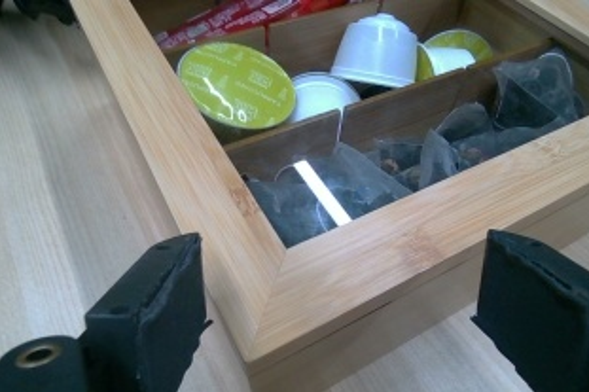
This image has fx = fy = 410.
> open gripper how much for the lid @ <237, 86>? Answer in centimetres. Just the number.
5.3
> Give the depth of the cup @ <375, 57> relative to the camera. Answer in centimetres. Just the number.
20.5
